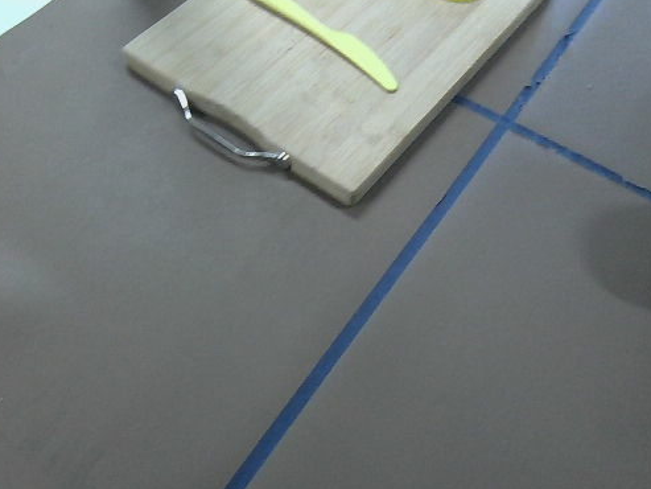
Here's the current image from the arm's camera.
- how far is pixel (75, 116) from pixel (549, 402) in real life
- 40.7 centimetres
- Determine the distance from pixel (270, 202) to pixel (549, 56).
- 28.8 centimetres
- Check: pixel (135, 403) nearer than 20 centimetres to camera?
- No
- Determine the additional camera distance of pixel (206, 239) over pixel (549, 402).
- 6.1 centimetres
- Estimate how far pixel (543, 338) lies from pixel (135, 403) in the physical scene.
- 26.0 centimetres
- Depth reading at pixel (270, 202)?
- 45.2 centimetres
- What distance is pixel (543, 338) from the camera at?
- 39.5 centimetres
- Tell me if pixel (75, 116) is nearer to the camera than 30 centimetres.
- No
